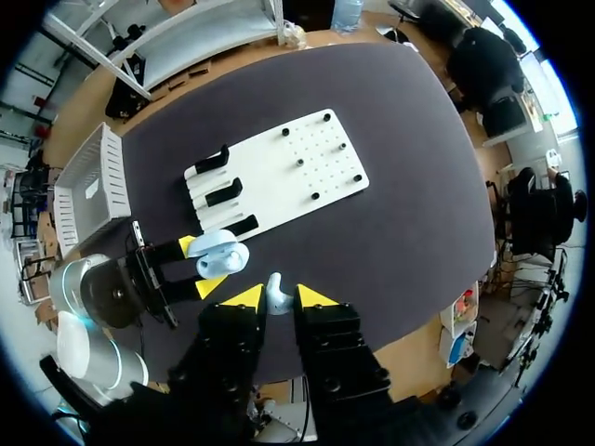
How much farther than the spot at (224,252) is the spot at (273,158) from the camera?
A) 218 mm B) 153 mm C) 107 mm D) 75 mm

B

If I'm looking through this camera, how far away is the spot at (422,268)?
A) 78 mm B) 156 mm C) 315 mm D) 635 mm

C

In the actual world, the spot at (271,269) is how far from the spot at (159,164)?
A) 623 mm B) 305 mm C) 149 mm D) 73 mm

B

